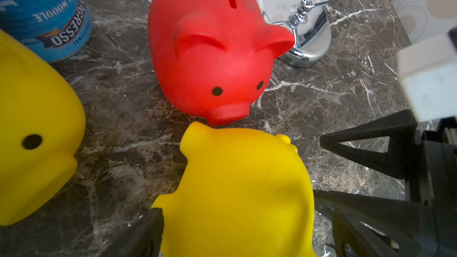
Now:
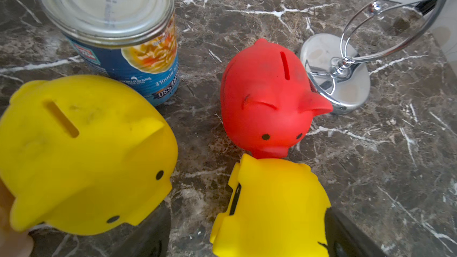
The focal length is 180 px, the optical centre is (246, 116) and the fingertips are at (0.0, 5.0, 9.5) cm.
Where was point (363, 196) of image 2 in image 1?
[329, 148]
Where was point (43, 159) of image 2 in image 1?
out of view
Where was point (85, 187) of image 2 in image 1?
out of view
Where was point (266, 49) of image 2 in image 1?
out of view
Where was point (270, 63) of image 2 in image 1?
out of view
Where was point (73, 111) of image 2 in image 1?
out of view
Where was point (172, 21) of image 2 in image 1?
out of view
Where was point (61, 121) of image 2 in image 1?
out of view
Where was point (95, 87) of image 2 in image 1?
out of view
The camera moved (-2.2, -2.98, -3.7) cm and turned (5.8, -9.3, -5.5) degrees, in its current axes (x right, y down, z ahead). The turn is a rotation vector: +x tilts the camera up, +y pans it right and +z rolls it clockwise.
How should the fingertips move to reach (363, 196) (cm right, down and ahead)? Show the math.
In image 1: (329, 148)
Lens distortion: small, but non-square pixels can throw off triangulation
Depth by eye ≈ 27.0 cm
Right of the camera ≈ 17.7 cm
Down from the camera ≈ 11.2 cm
Offset = (right, down, depth) − fingertips = (17.7, 11.2, 27.0) − (0.0, 5.0, 9.5) = (17.7, 6.2, 17.5) cm
If I closed now, would that point be between the fingertips? no
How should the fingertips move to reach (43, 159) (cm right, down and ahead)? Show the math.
In image 1: out of view, so can't triangulate
Depth by eye ≈ 9.9 cm
Right of the camera ≈ -11.2 cm
Down from the camera ≈ 2.2 cm
Offset = (right, down, depth) − fingertips = (-11.2, 2.2, 9.9) − (0.0, 5.0, 9.5) = (-11.2, -2.8, 0.4) cm
If I closed now, would that point be between the fingertips? no
